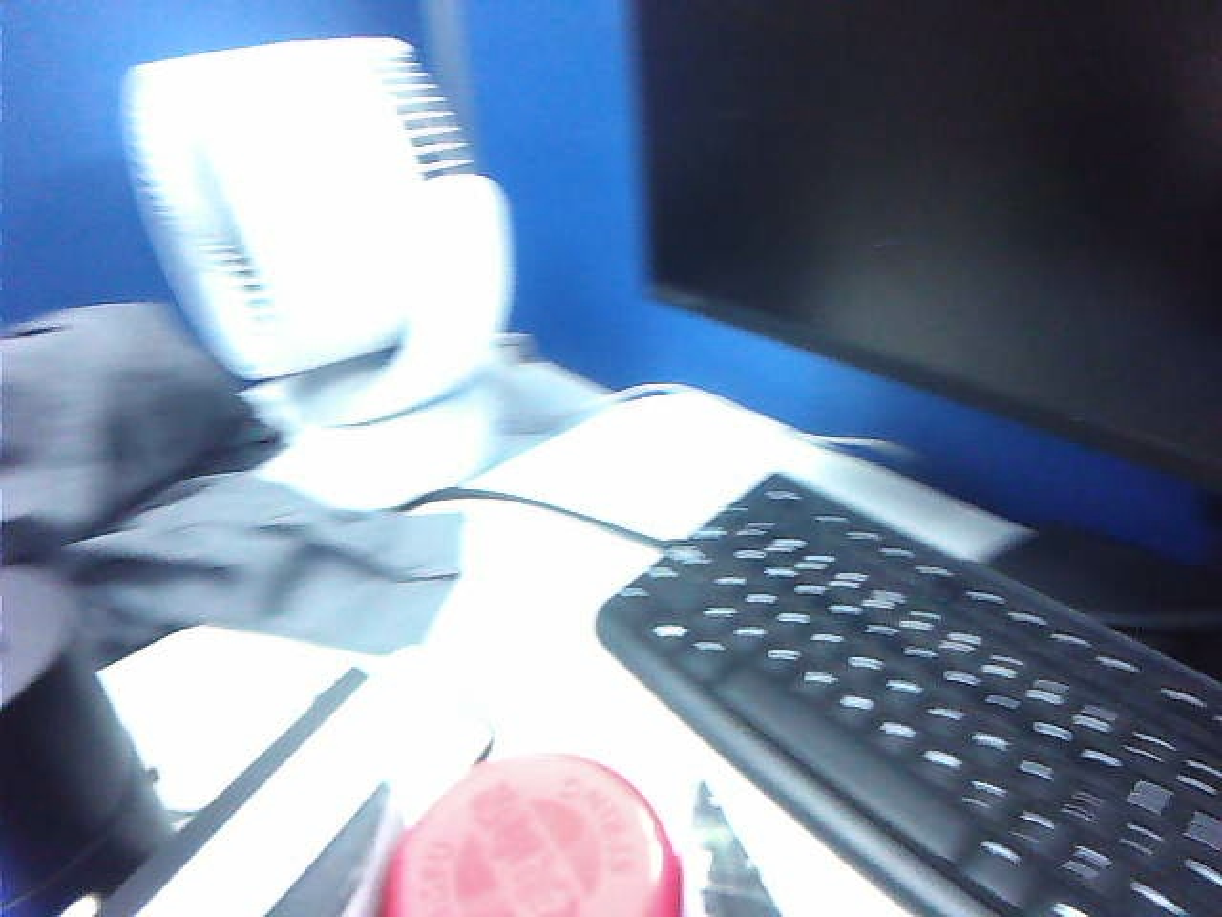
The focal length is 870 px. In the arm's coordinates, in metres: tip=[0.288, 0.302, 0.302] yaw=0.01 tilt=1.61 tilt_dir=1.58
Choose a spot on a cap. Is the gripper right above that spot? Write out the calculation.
Cap: pixel (529, 830)
Going straight down, the gripper lands at: (540, 793)
Error right in the picture ≈ 0.001 m
Error up in the picture ≈ -0.009 m
Picture right, in the arm's axes = (cos(yaw), sin(yaw)) = (cos(0.01), sin(0.01)) = (1.000, 0.010)
Picture up, in the arm's axes = (-sin(yaw), cos(yaw)) = (-0.010, 1.000)
Move = error right × picture right + error up × picture up = 0.001 × (1.000, 0.010) + (-0.009) × (-0.010, 1.000) = (0.001, -0.009) m
New position = tip + move = (0.288, 0.302) + (0.001, -0.009) = (0.289, 0.293) m
Distance to move = √(0.001² + (-0.009)²) = 0.009 m
Lined up (within 0.02 m)? 0.009 < 0.02, so yes
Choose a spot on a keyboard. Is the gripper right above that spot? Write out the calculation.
Keyboard: pixel (955, 688)
Going straight down, the gripper lands at: (540, 793)
Error right in the picture ≈ 0.136 m
Error up in the picture ≈ 0.204 m
Picture right, in the arm's axes = (cos(yaw), sin(yaw)) = (cos(0.01), sin(0.01)) = (1.000, 0.010)
Picture up, in the arm's axes = (-sin(yaw), cos(yaw)) = (-0.010, 1.000)
Move = error right × picture right + error up × picture up = 0.136 × (1.000, 0.010) + 0.204 × (-0.010, 1.000) = (0.134, 0.205) m
New position = tip + move = (0.288, 0.302) + (0.134, 0.205) = (0.422, 0.507) m
Distance to move = √(0.134² + 0.205²) = 0.245 m
Lined up (within 0.02 m)? 0.245 ≥ 0.02, so no
